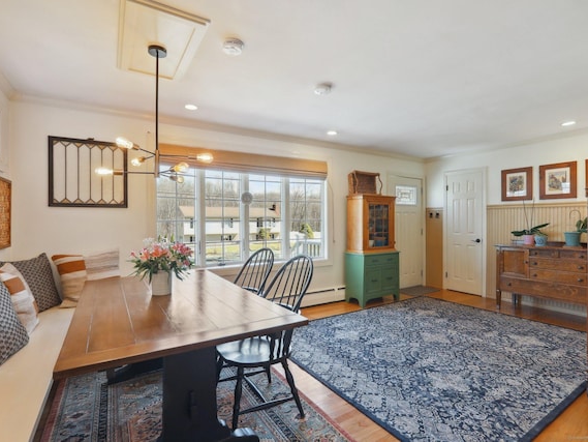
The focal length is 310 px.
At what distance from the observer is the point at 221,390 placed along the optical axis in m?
2.30

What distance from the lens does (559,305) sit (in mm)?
4167

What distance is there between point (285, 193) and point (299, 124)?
0.98 metres

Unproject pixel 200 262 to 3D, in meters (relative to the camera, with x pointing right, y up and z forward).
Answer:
(-1.11, -0.49, 3.71)

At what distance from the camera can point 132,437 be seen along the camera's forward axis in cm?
180

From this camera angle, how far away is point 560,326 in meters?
3.56

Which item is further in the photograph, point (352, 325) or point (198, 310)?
point (352, 325)

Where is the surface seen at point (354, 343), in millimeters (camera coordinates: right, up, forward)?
(605, -1210, 3101)

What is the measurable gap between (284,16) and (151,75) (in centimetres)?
118

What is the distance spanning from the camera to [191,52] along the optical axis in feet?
6.63

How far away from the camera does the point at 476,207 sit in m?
5.04

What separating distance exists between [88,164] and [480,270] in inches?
217

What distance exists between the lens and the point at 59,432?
1.84 m

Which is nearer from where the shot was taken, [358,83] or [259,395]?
[259,395]

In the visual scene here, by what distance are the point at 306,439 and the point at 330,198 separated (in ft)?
10.9

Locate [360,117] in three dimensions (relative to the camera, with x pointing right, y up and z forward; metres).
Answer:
(0.73, 1.15, 3.46)

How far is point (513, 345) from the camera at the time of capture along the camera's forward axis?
3028mm

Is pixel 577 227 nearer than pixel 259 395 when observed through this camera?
No

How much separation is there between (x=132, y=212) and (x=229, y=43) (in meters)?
2.09

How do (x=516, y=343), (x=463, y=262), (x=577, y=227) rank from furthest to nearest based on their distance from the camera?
1. (x=463, y=262)
2. (x=577, y=227)
3. (x=516, y=343)

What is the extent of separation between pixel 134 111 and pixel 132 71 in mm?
1014

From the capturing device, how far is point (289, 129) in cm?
397

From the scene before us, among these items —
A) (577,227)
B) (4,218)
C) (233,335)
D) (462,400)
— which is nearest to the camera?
(233,335)
